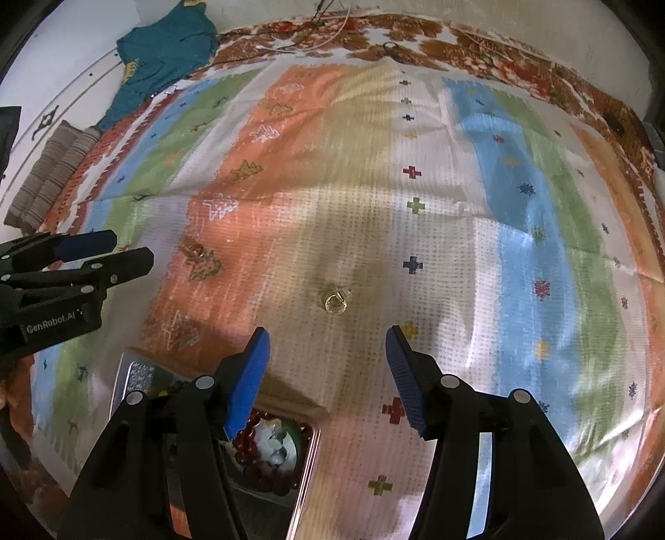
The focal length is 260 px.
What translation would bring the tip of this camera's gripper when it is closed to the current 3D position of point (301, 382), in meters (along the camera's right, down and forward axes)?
(-0.023, 0.045, 0.046)

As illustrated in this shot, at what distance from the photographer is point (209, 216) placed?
23.7 centimetres

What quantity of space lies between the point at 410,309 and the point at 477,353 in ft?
0.21

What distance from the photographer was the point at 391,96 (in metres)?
0.32

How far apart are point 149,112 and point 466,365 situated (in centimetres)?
76.2

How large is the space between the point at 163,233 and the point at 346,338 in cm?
22.5

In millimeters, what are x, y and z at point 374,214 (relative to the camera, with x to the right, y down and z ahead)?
(38, -51, 220)

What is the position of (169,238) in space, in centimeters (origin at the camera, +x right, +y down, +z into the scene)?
(-17.5, -3.6, 23.4)

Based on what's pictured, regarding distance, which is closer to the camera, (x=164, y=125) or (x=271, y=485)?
(x=271, y=485)

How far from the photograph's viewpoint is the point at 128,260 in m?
0.11

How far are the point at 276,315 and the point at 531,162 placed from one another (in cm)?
37.1

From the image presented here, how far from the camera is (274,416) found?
155 mm

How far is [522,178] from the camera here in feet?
0.75

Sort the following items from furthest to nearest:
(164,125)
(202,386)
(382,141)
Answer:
(164,125) > (382,141) > (202,386)

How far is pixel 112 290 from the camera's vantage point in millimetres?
212

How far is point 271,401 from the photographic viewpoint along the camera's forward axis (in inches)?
6.46

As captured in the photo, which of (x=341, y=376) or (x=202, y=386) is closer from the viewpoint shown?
(x=202, y=386)

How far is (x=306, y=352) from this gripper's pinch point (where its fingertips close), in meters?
0.06

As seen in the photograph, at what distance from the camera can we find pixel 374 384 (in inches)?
6.53

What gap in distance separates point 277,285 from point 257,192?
104 millimetres

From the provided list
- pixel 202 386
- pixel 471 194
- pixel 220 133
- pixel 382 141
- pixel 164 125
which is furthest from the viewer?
pixel 164 125

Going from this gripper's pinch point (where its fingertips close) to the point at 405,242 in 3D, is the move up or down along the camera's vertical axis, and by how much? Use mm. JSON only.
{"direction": "up", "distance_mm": 61}

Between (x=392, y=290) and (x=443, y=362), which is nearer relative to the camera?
(x=443, y=362)

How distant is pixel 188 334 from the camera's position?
195mm

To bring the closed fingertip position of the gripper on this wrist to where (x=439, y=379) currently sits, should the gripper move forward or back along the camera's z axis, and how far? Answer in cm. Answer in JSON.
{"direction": "back", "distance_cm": 5.2}

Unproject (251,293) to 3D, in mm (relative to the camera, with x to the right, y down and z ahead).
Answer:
(-67, 18, 207)

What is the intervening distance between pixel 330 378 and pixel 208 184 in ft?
0.82
